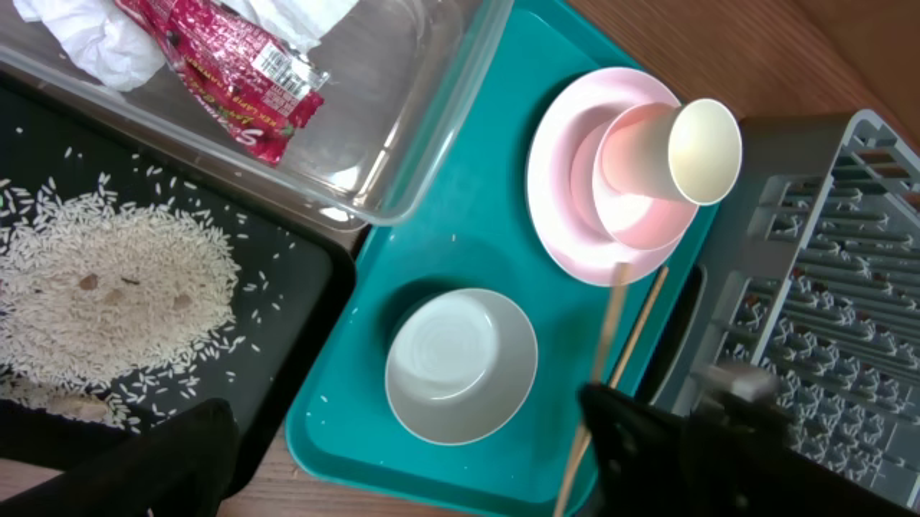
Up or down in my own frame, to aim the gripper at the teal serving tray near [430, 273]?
down
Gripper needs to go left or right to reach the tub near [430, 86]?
left
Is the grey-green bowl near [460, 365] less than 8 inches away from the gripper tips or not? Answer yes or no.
no
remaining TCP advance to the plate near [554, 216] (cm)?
about 29.8 centimetres
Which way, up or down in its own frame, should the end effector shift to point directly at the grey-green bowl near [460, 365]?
down
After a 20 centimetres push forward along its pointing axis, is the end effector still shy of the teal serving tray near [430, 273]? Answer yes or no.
yes
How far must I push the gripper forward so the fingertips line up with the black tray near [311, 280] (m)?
about 0.225 metres
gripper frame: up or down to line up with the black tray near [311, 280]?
down
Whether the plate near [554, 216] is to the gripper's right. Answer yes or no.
yes
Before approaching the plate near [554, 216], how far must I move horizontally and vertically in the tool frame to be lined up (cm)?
7.7 centimetres right, 6.7 centimetres down
